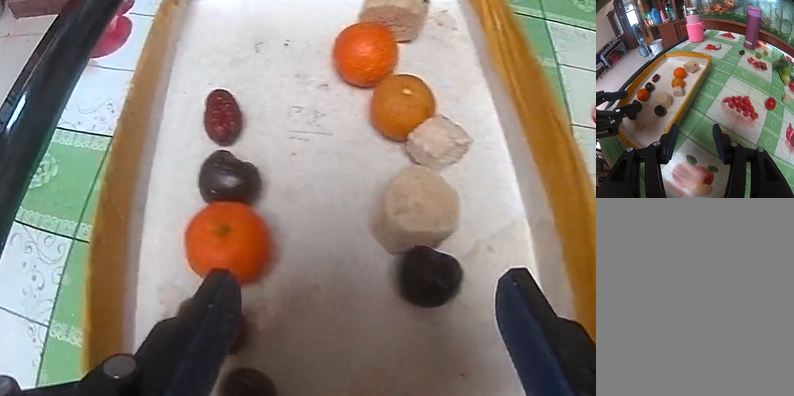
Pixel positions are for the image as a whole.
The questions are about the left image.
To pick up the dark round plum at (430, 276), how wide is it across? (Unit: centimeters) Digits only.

2.8

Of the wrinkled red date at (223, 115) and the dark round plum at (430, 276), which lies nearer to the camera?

dark round plum

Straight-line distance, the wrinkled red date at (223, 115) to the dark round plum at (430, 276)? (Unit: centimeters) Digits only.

12.0

